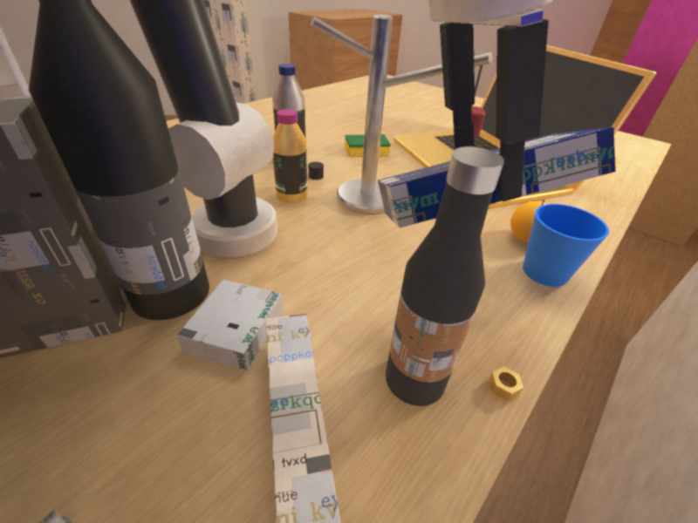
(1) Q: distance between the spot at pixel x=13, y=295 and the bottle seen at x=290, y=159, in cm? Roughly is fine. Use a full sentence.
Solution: The segment joining the spot at pixel x=13, y=295 and the bottle seen at x=290, y=159 has a length of 37 cm.
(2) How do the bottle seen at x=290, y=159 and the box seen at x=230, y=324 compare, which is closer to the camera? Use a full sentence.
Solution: Of the bottle seen at x=290, y=159 and the box seen at x=230, y=324, the one in front from the camera's view is the box.
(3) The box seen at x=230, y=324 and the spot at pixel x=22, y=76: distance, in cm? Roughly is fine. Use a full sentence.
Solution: The distance from the box seen at x=230, y=324 to the spot at pixel x=22, y=76 is 188 cm.
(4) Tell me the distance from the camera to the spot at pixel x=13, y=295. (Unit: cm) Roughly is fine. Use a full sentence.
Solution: The spot at pixel x=13, y=295 appears at a camera distance of 33 cm.
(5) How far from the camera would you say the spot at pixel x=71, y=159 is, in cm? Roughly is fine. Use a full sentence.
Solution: The photo places the spot at pixel x=71, y=159 at a depth of 29 cm.
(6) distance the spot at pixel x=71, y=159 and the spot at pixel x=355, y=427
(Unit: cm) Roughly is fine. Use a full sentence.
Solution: distance from the spot at pixel x=71, y=159 to the spot at pixel x=355, y=427 is roughly 32 cm
